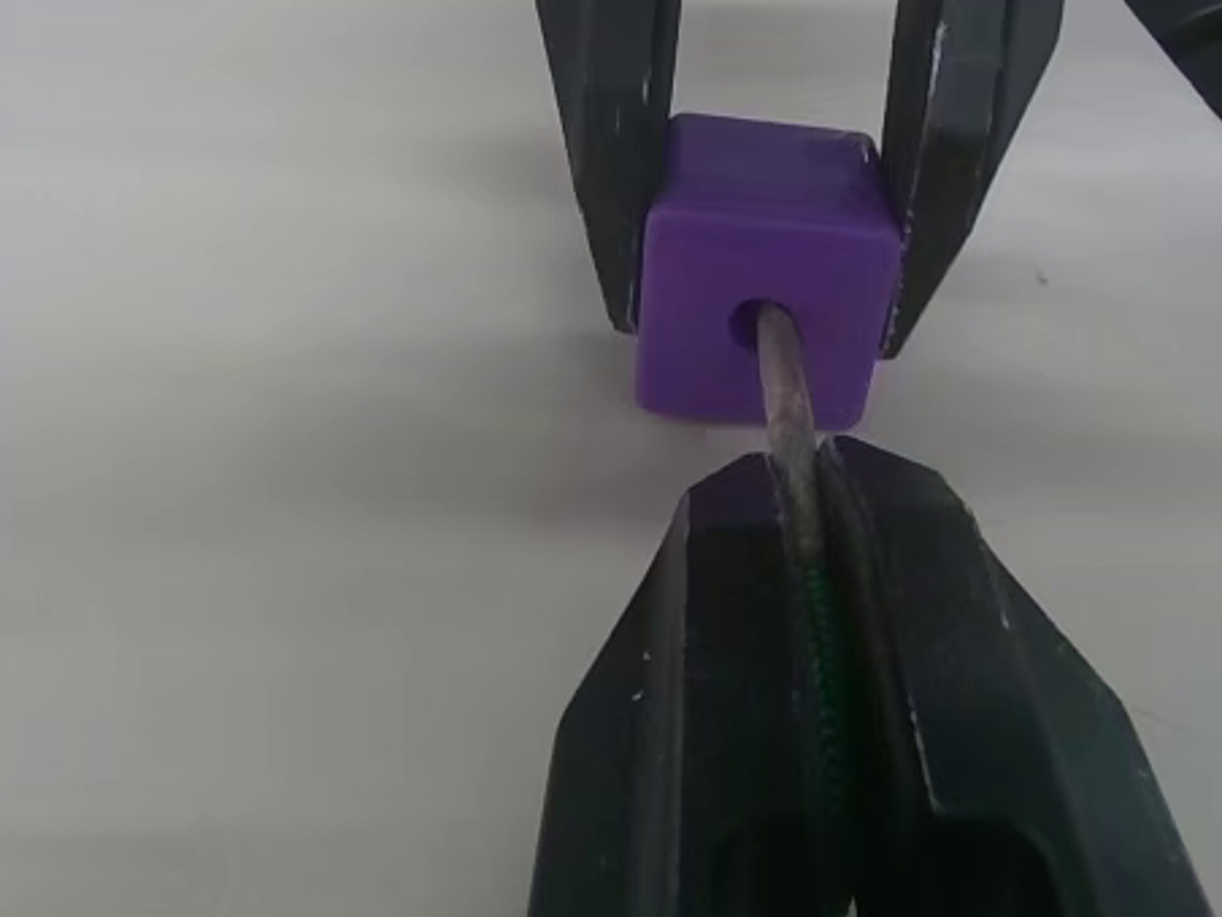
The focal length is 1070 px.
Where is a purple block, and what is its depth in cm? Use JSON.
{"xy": [766, 269], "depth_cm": 11.6}
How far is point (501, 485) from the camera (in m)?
0.125
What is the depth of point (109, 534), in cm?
11.7
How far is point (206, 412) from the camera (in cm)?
13.3
